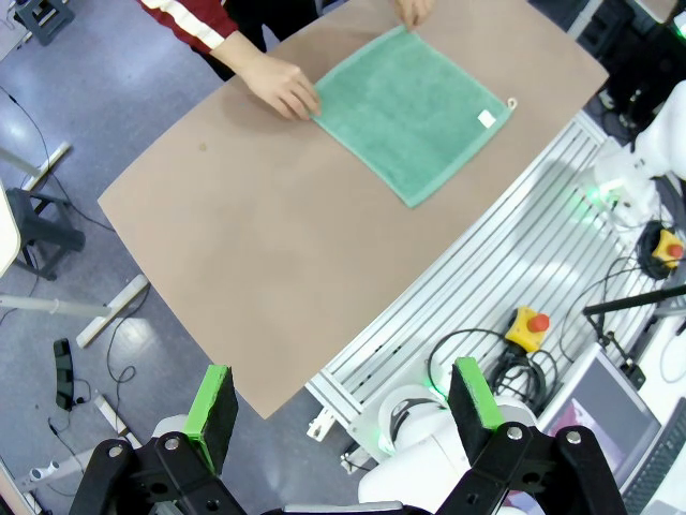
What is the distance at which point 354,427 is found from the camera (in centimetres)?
78.5

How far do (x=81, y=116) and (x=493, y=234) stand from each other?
2.223 m

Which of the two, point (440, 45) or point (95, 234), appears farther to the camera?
point (95, 234)

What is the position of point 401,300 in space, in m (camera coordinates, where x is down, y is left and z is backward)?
(0.077, -0.133, -0.840)

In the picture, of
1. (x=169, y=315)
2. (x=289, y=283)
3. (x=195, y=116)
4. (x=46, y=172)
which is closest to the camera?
(x=289, y=283)

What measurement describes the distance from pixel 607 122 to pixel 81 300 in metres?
2.957

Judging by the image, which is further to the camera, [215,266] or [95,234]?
[95,234]

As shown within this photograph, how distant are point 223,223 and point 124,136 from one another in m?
1.491

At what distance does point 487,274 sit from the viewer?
84.6 centimetres

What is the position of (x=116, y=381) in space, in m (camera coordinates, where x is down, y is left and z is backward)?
(0.533, 1.035, -1.539)

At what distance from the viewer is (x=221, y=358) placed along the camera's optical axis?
0.688 m

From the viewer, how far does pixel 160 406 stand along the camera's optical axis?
1.522 meters

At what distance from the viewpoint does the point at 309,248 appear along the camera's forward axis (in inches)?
28.35

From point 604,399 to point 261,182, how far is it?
91.1cm

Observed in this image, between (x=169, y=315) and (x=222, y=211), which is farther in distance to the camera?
(x=169, y=315)

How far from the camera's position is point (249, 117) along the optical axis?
0.770 meters

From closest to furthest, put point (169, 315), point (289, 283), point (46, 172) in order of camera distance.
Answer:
1. point (289, 283)
2. point (169, 315)
3. point (46, 172)

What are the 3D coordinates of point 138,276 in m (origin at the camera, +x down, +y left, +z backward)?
(0.047, 0.910, -1.599)

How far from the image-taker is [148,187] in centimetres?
74.8

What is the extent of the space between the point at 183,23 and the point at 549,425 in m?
1.108

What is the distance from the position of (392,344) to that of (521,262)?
0.361 meters

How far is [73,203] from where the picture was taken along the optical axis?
1700 millimetres

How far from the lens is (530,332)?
0.751m
